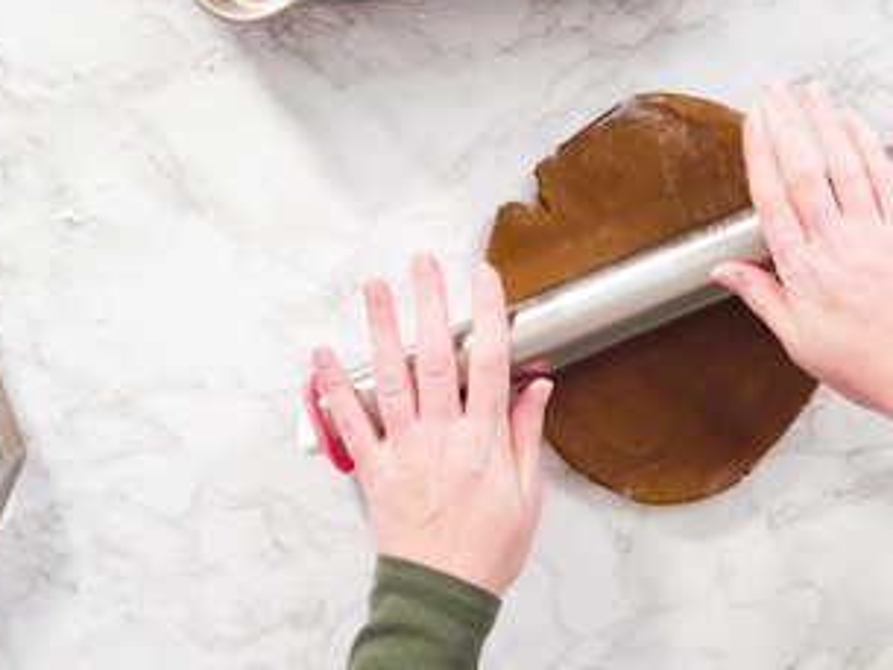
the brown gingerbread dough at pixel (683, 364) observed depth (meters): 1.205
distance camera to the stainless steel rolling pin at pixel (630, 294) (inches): 45.0
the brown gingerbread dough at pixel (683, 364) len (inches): 8.6
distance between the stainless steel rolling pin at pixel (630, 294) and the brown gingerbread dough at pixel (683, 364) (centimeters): 7.9
